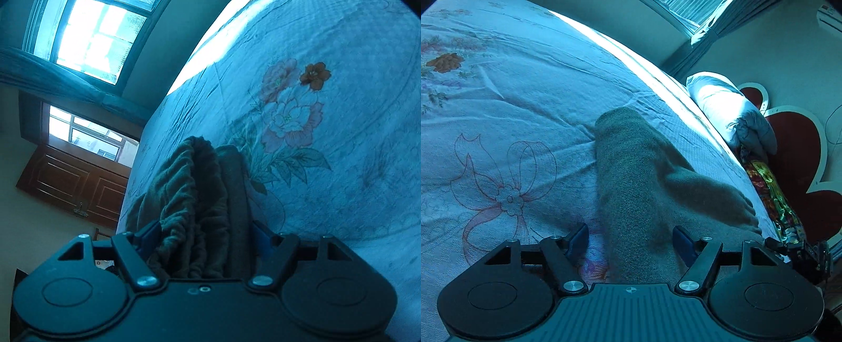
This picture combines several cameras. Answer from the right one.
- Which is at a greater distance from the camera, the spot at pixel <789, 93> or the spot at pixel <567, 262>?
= spot at pixel <789, 93>
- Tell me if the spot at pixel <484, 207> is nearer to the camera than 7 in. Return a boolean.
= True
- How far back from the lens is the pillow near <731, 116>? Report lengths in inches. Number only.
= 31
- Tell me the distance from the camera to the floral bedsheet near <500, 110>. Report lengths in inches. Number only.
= 6
